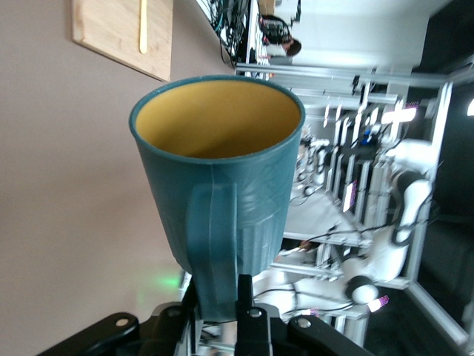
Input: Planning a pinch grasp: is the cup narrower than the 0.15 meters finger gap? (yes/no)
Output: yes
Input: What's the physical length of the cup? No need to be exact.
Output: Estimated 0.11 meters.
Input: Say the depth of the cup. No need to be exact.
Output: Roughly 0.11 meters.
